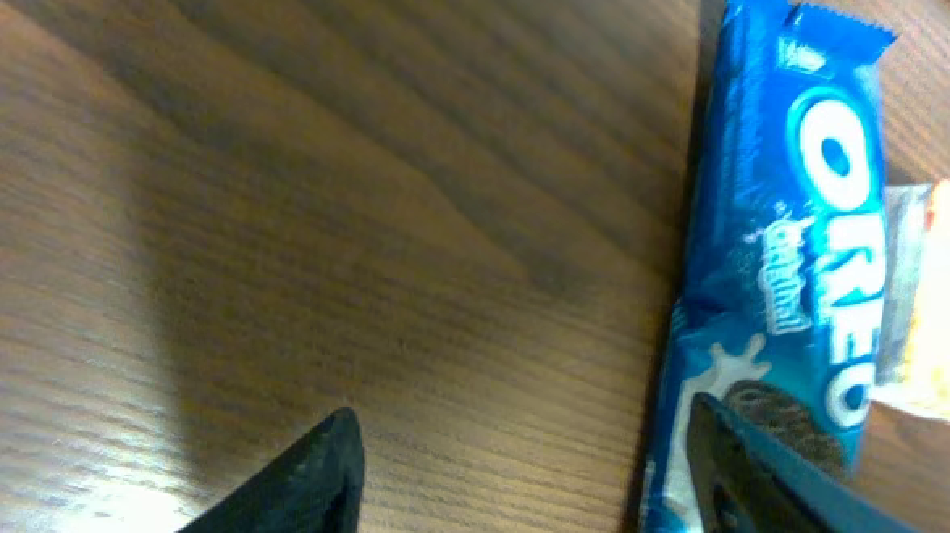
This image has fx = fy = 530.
Operator: left or right of the gripper, the blue packet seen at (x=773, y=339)?
Robot: Confirmed: right.
Operator: How far in the gripper's pointing direction does the blue packet lie beyond the fingertips in centimeters? A rough figure will do.
Robot: The blue packet: 5 cm.
